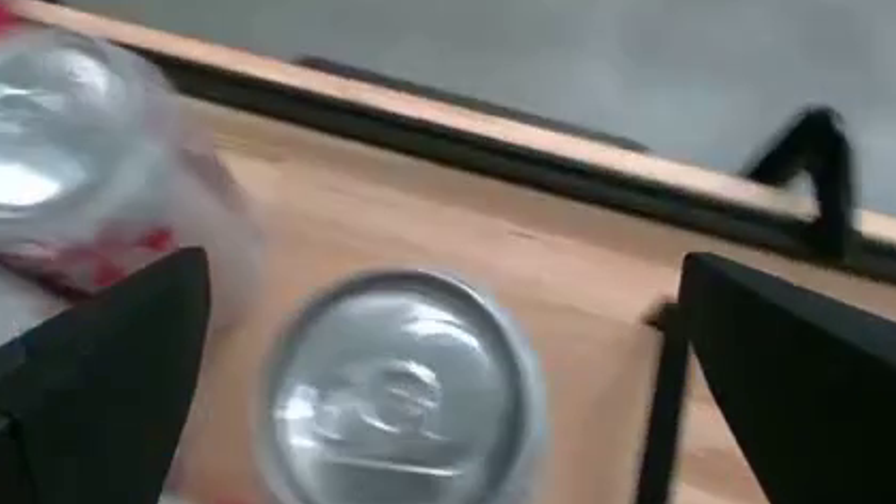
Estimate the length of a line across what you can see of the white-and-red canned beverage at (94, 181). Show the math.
Physical size ≈ 6.0 cm
Opposite edges: (55, 281), (143, 61)
Apparent size = √((143 - 55)² + (281 - 61)²) = 237 px
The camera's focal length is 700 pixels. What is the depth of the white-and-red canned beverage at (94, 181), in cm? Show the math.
Depth = focal length · physical size / apparent size = 700 · 6.0 / 237 = 17.7 cm
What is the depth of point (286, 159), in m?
0.457
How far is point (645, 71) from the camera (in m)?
1.431
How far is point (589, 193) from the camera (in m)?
0.425
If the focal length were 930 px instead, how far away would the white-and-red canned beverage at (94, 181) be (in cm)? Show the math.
Depth = focal length · physical size / apparent size = 930 · 6.0 / 237 = 23.5 cm
